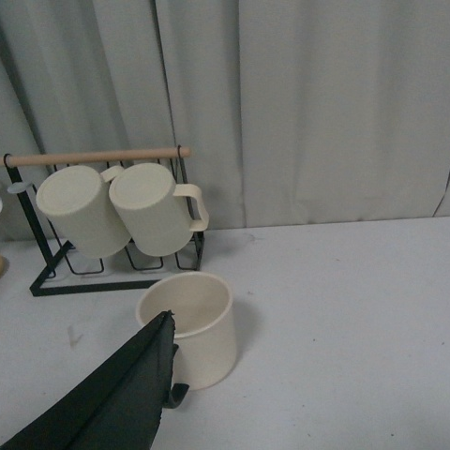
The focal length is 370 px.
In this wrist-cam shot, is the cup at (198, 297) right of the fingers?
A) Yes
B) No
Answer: B
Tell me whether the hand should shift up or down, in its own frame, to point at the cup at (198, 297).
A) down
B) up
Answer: A
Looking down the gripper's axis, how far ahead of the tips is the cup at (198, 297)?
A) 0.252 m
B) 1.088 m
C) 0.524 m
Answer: A
